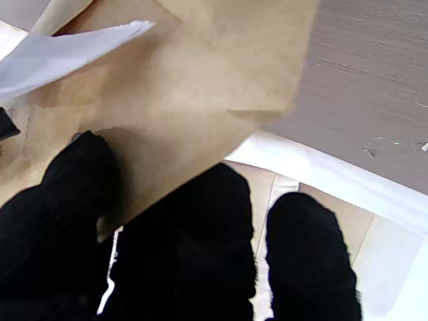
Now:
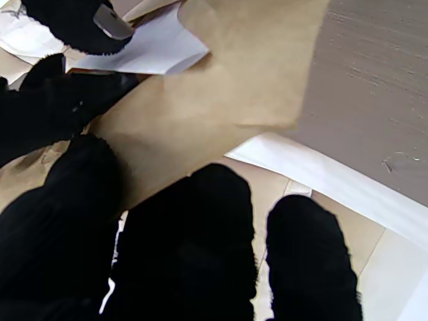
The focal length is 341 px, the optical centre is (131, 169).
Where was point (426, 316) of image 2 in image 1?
[422, 299]
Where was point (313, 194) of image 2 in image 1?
[301, 186]
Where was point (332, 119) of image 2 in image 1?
[311, 110]
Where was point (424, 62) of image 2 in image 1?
[390, 47]
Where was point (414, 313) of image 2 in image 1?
[410, 297]
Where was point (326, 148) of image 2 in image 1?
[309, 139]
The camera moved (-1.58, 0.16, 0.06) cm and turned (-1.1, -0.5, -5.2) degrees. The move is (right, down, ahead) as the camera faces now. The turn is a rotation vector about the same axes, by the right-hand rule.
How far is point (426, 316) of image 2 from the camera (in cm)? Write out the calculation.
Same point in image 1: (422, 299)
Lens distortion: too large to triangulate
Depth by eye ≈ 36.6 cm
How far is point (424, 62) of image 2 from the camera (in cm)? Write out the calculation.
Same point in image 1: (390, 47)
Lens distortion: too large to triangulate
Depth by eye ≈ 29.5 cm
